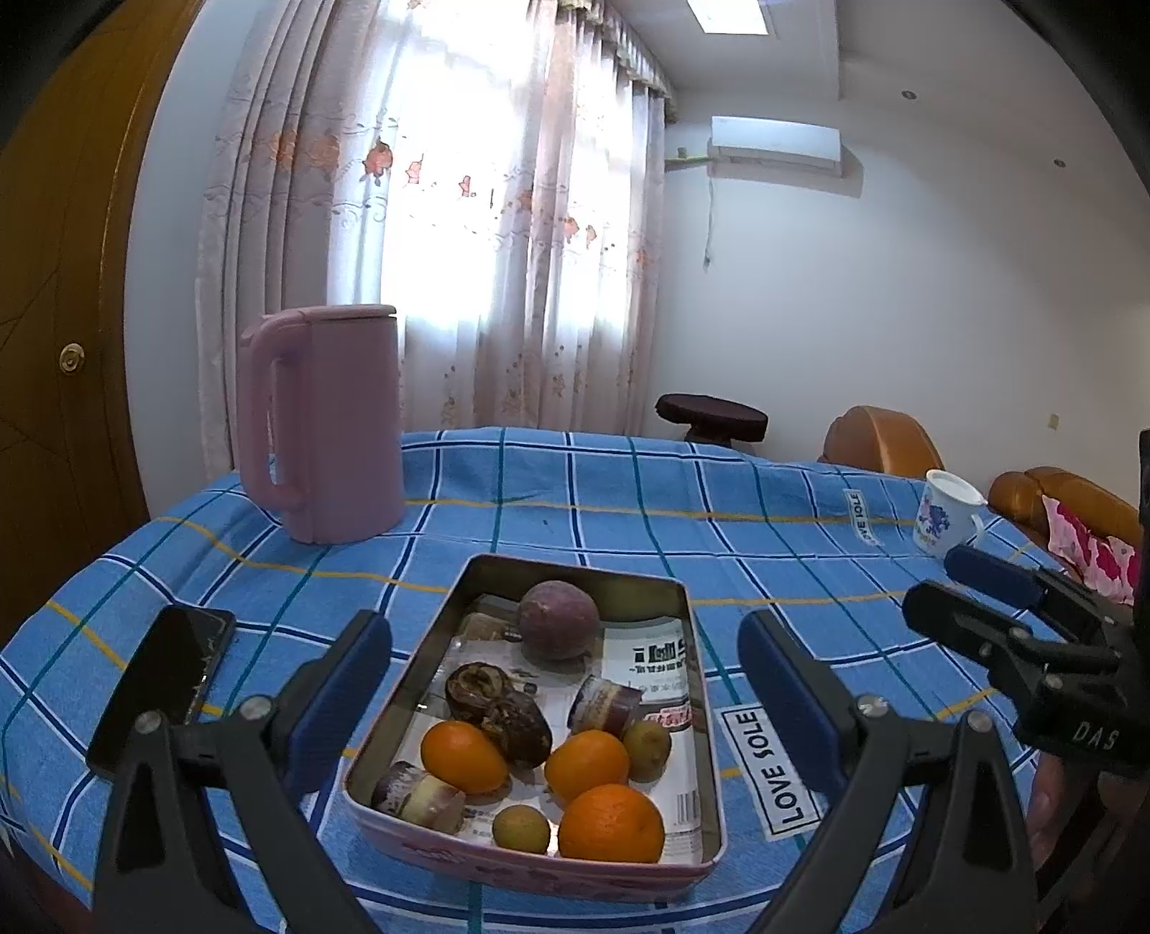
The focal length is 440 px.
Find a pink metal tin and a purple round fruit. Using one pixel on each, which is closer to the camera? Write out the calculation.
Pink metal tin: pixel (402, 841), depth ≈ 12.0 cm
Purple round fruit: pixel (559, 620), depth ≈ 24.6 cm
Depths: 12.0 < 24.6
Closer to the camera: pink metal tin
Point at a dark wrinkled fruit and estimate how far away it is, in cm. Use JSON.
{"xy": [496, 708], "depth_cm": 18.4}
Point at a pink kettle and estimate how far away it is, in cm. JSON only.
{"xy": [323, 424], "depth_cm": 33.3}
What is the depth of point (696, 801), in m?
0.172
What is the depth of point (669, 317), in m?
2.521
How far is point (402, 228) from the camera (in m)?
0.955
